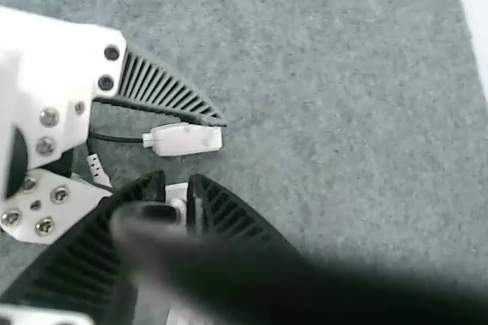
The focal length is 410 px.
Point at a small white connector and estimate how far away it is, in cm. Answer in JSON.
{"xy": [175, 138], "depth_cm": 28.9}
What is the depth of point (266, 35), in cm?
34.7
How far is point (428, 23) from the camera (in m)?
0.405
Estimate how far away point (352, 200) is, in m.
0.361
